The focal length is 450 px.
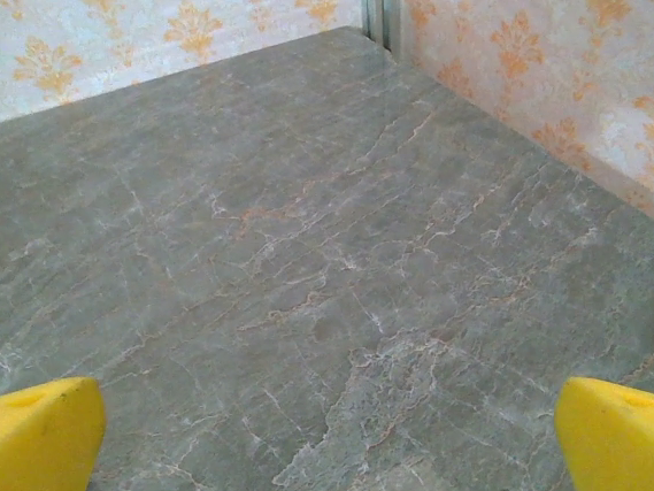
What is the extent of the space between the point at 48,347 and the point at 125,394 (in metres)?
0.059

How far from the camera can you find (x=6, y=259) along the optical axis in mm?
287

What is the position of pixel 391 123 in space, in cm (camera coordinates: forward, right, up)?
(35.4, 5.1, 9.7)

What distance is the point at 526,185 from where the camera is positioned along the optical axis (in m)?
0.287

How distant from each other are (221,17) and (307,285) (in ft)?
1.134

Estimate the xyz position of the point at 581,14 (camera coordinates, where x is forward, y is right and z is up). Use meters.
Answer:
(0.300, 0.175, 0.159)

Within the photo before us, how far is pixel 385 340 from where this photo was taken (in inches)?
8.60

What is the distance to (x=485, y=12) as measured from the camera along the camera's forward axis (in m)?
0.380

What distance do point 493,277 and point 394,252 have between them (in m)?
0.055

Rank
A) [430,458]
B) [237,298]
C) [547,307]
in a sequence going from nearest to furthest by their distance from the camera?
1. [430,458]
2. [547,307]
3. [237,298]

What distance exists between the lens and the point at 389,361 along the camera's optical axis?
21.1 cm

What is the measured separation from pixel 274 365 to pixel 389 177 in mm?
153

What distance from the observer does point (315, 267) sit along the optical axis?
0.256 m

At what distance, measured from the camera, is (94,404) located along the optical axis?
96 millimetres

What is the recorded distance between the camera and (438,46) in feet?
1.497

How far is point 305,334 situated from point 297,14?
396mm

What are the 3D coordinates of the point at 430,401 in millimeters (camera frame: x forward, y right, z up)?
(196, 45, -68)

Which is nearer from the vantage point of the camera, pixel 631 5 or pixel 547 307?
pixel 547 307

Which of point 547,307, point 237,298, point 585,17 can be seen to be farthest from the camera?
point 585,17

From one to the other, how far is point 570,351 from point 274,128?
0.267 m

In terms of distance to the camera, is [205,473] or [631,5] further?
[631,5]

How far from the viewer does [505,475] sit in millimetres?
173
